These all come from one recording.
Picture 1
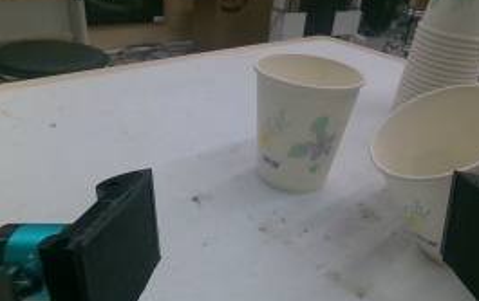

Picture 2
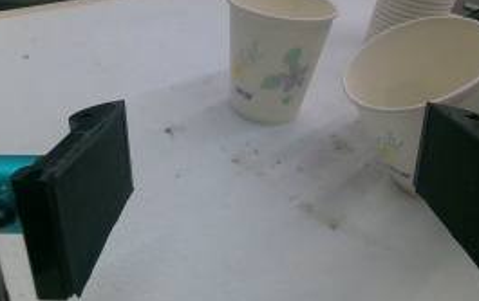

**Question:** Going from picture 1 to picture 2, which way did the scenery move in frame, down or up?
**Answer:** up

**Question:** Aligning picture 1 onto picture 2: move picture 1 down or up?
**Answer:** up

